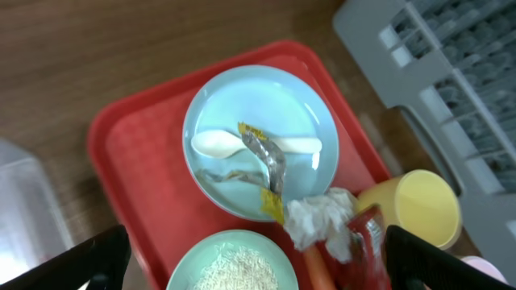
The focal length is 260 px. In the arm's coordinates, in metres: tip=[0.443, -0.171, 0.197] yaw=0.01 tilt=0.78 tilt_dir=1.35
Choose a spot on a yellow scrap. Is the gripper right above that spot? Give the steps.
Yellow scrap: pixel (251, 130)
Where the gripper would land: (216, 229)
Offset right in the image ≈ 0.032 m
Offset up in the image ≈ 0.107 m
Image right, in the arm's axes = (cos(yaw), sin(yaw)) = (cos(0.01), sin(0.01)) = (1.000, 0.010)
Image up, in the arm's axes = (-sin(yaw), cos(yaw)) = (-0.010, 1.000)
Move = offset right * image right + offset up * image up = 0.032 * (1.000, 0.010) + 0.107 * (-0.010, 1.000) = (0.031, 0.107) m
Target = tip + move = (0.443, -0.171) + (0.031, 0.107) = (0.474, -0.064) m
Distance to move = sqrt(0.031^2 + 0.107^2) = 0.111 m
Lined up (within 0.02 m)? 0.111 >= 0.02, so no
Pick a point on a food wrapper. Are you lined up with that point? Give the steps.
Food wrapper: pixel (270, 162)
Where the gripper would land: (216, 229)
Offset right in the image ≈ 0.050 m
Offset up in the image ≈ 0.069 m
Image right, in the arm's axes = (cos(yaw), sin(yaw)) = (cos(0.01), sin(0.01)) = (1.000, 0.010)
Image up, in the arm's axes = (-sin(yaw), cos(yaw)) = (-0.010, 1.000)
Move = offset right * image right + offset up * image up = 0.050 * (1.000, 0.010) + 0.069 * (-0.010, 1.000) = (0.049, 0.070) m
Target = tip + move = (0.443, -0.171) + (0.049, 0.070) = (0.492, -0.101) m
Distance to move = sqrt(0.049^2 + 0.070^2) = 0.085 m
Lined up (within 0.02 m)? 0.085 >= 0.02, so no
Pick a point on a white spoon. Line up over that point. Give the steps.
White spoon: pixel (218, 143)
Where the gripper would land: (216, 229)
Offset right in the image ≈ -0.003 m
Offset up in the image ≈ 0.092 m
Image right, in the arm's axes = (cos(yaw), sin(yaw)) = (cos(0.01), sin(0.01)) = (1.000, 0.010)
Image up, in the arm's axes = (-sin(yaw), cos(yaw)) = (-0.010, 1.000)
Move = offset right * image right + offset up * image up = -0.003 * (1.000, 0.010) + 0.092 * (-0.010, 1.000) = (-0.004, 0.092) m
Target = tip + move = (0.443, -0.171) + (-0.004, 0.092) = (0.439, -0.079) m
Distance to move = sqrt((-0.004)^2 + 0.092^2) = 0.092 m
Lined up to begin with (within 0.02 m)? 0.092 >= 0.02, so no
